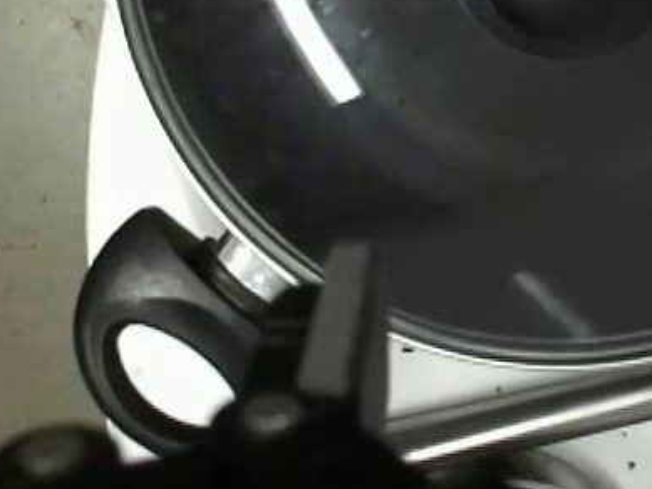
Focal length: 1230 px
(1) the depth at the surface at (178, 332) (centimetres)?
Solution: 41.4 centimetres.
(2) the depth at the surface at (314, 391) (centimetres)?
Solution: 12.3 centimetres.
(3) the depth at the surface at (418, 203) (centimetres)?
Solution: 40.3 centimetres.
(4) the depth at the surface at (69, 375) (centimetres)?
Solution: 140.6 centimetres.
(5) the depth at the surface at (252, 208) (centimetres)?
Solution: 38.0 centimetres.
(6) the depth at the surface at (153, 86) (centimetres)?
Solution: 38.0 centimetres.
